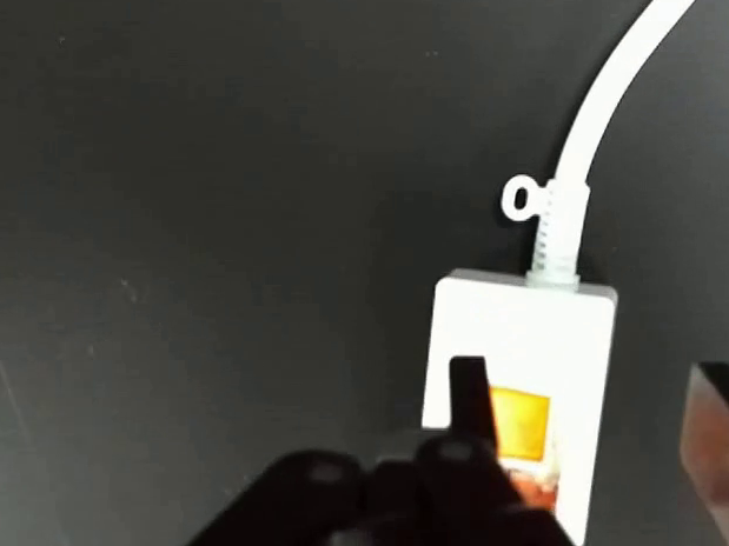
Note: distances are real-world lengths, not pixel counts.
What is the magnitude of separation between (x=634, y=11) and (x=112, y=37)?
6.73 inches

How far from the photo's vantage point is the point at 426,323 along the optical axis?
27.9cm

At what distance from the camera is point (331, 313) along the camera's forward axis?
0.29m

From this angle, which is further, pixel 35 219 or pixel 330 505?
pixel 35 219

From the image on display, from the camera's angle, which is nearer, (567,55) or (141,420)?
(567,55)

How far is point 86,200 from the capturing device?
1.023ft

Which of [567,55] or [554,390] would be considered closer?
[554,390]

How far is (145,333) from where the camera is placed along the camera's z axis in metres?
0.31

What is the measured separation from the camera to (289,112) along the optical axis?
287 mm

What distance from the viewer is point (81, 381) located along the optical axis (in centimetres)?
31.9

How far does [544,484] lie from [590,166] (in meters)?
0.10

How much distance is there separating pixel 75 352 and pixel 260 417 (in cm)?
7.3

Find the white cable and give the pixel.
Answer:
[644,31]

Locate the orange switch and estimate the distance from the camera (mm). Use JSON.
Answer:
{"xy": [522, 424], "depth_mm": 238}

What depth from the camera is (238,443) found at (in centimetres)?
30.3

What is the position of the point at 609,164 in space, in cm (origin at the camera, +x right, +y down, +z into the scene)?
(7.4, -3.3, 25.8)

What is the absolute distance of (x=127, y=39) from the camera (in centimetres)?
30.2

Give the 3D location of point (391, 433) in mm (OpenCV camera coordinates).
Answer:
(9, 53, 282)
